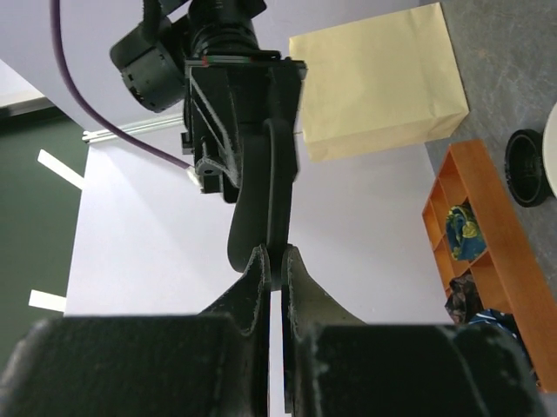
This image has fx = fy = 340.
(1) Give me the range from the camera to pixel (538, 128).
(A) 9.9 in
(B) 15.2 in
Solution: (B) 15.2 in
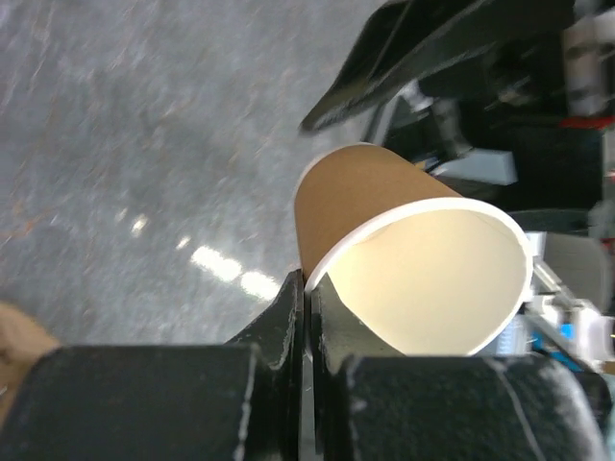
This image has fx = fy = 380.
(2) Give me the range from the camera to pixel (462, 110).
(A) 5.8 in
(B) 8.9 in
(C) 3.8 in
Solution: (B) 8.9 in
